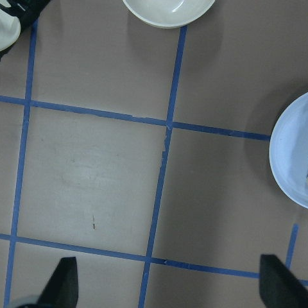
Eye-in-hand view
- From the tips of the fingers, how far is it to the plate seen at 292,147?
- 0.413 metres
